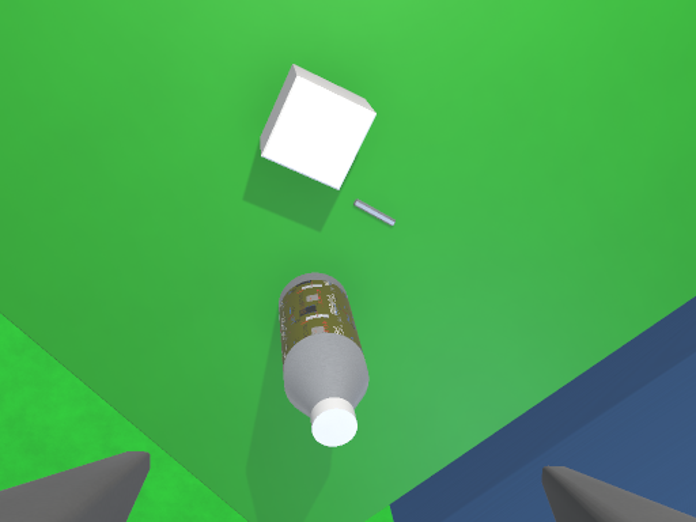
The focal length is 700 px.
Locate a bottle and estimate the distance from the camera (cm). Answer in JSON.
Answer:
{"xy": [322, 356], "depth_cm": 48.9}

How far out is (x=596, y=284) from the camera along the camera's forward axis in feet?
2.13

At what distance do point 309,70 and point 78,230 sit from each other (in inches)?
8.91

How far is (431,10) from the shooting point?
1.761 feet

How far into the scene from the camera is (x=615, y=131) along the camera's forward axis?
0.59m

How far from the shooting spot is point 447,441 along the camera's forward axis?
70.1cm

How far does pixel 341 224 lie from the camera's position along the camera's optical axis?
596mm

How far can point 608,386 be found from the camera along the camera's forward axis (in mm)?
1031

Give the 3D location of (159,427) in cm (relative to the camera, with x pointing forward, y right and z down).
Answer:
(65.3, -17.5, 15.5)

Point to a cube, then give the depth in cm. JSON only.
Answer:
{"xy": [316, 127], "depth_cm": 49.8}

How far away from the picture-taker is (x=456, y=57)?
0.55m

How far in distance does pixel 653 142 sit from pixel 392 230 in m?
0.24

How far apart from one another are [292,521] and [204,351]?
8.61 inches

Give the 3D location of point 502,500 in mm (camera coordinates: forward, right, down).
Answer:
(999, 222, 345)

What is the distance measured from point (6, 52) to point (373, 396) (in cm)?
42.0

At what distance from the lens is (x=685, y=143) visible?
605 mm
